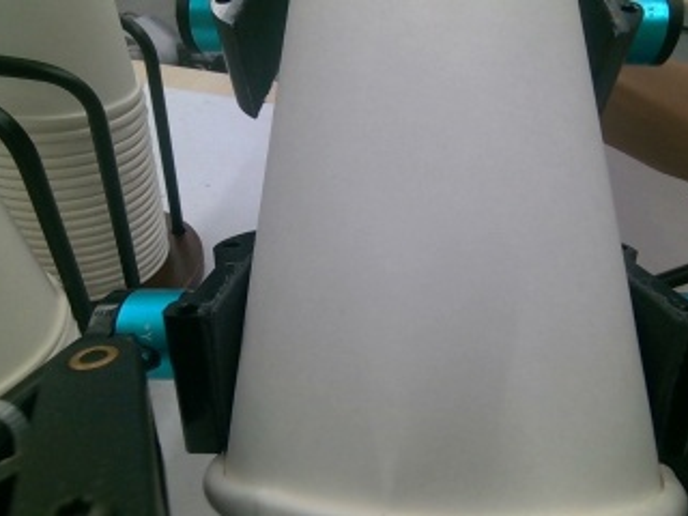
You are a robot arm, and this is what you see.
**Question:** How far does the camera sit from the surface at (185, 323) in mm? Answer in a sentence.
**Answer:** Seen from the camera, the surface at (185, 323) lies at a depth of 74 millimetres.

**Question:** Can you tell how far the cup @ (448, 267) is from the camera in mm? Answer in a sentence.
**Answer:** From the viewpoint of this photo, the cup @ (448, 267) is 67 millimetres away.

